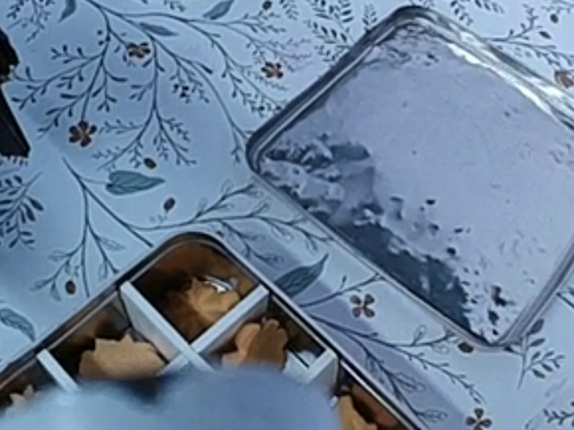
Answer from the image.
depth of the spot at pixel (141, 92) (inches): 16
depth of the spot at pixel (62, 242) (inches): 14
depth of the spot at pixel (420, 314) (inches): 13
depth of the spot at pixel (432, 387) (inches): 13
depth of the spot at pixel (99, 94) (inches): 16
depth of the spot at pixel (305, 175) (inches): 15
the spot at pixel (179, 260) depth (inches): 12
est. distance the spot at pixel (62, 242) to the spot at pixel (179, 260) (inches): 3
